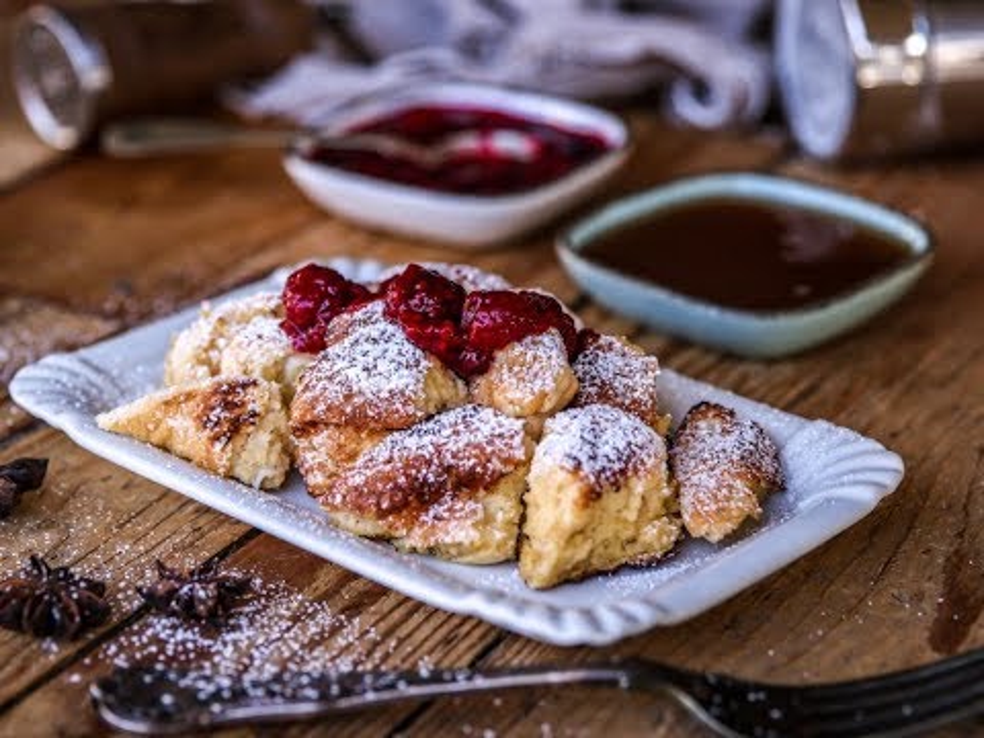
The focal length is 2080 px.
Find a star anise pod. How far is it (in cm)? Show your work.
Location: (195, 591)
Endpoints: (138, 591), (251, 589)
Apparent size = √((251 − 138)² + (591 − 589)²) = 113 px
Real size ≈ 2.6 cm
Distance from the camera = focal length × real size / apparent size = 2080 × 2.6 / 113 = 47.9 cm
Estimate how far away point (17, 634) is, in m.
0.479
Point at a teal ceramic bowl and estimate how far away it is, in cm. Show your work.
Location: (743, 320)
Endpoints: (562, 263), (927, 267)
Apparent size = √((927 − 562)² + (267 − 263)²) = 365 px
Real size ≈ 10.6 cm
Distance from the camera = focal length × real size / apparent size = 2080 × 10.6 / 365 = 60.4 cm
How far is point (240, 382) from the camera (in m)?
0.518
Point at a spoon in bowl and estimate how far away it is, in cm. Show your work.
Location: (306, 140)
Endpoints: (105, 136), (536, 148)
Apparent size = √((536 − 105)² + (148 − 136)²) = 431 px
Real size ≈ 16.0 cm
Distance from the camera = focal length × real size / apparent size = 2080 × 16.0 / 431 = 77.2 cm
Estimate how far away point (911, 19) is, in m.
0.732
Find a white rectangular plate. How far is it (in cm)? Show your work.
Location: (490, 593)
Endpoints: (17, 402), (866, 513)
Apparent size = √((866 − 17)² + (513 − 402)²) = 856 px
Real size ≈ 19.8 cm
Distance from the camera = focal length × real size / apparent size = 2080 × 19.8 / 856 = 48.1 cm
